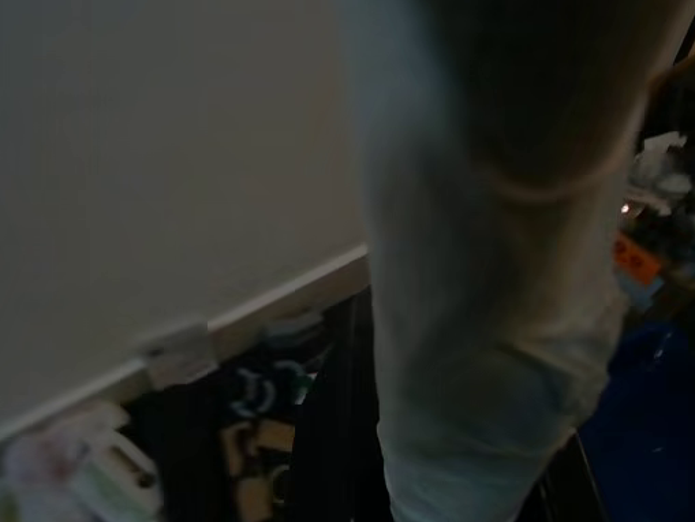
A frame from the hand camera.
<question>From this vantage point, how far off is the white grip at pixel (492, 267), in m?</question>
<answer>0.049 m, roughly.</answer>
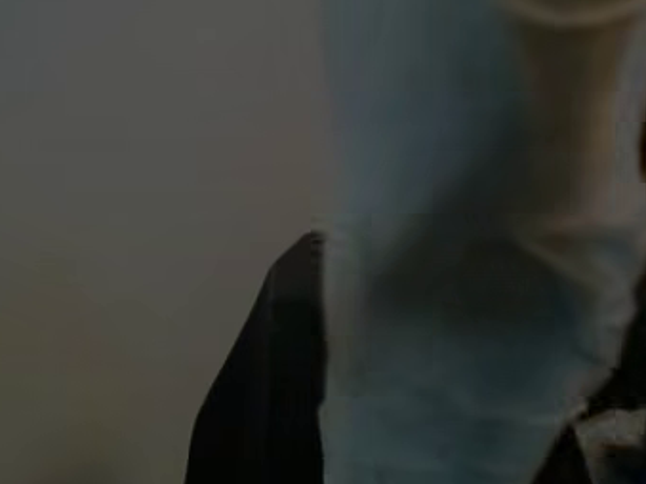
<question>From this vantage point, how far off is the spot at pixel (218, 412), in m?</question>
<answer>0.075 m, roughly.</answer>
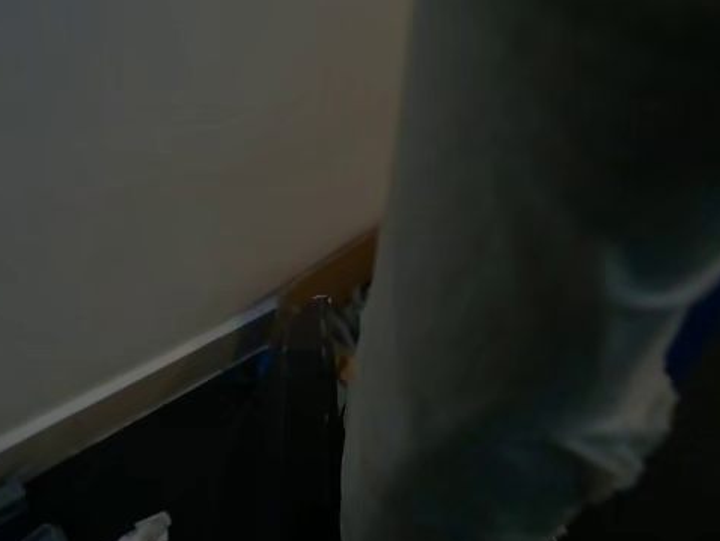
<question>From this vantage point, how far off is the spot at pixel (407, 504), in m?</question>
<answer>0.065 m, roughly.</answer>
